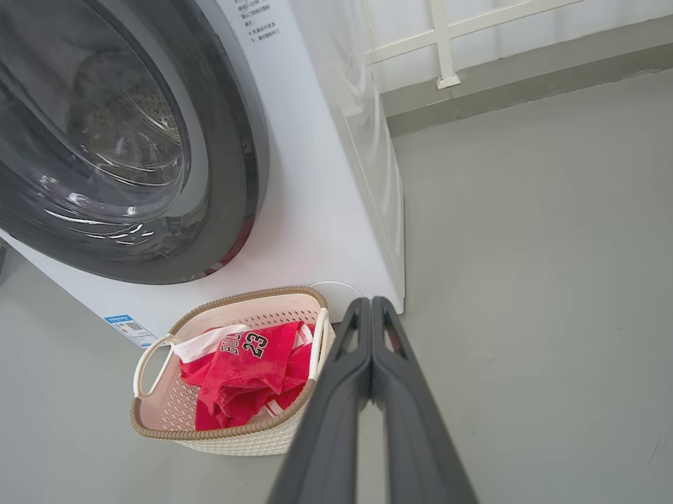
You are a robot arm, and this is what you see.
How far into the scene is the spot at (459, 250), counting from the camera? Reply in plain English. Its depth is about 716 millimeters.
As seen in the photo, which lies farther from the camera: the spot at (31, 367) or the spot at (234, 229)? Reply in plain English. The spot at (31, 367) is the farther one.
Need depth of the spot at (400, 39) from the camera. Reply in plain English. Close to 1233 millimeters.
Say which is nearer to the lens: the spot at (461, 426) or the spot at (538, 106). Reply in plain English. The spot at (461, 426) is closer.
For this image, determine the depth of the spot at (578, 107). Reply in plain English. About 982 millimeters from the camera.
